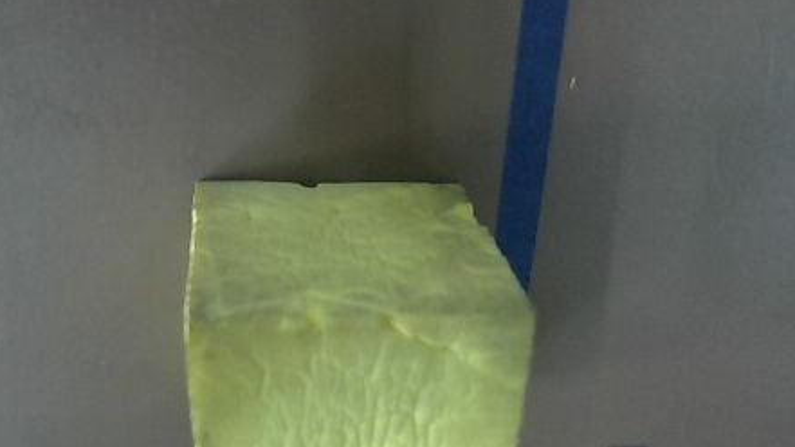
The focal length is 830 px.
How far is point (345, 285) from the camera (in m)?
0.151
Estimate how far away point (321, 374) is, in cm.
14.3
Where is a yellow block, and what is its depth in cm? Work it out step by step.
Position in the image: (350, 406)
Edges: (188, 384), (525, 384)
Size in the image = 525 - 188 = 337 px
Actual size ≈ 5.8 cm
Depth = focal length · actual size / size in the image = 830 · 5.8 / 337 = 14.3 cm
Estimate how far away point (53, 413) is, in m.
0.219
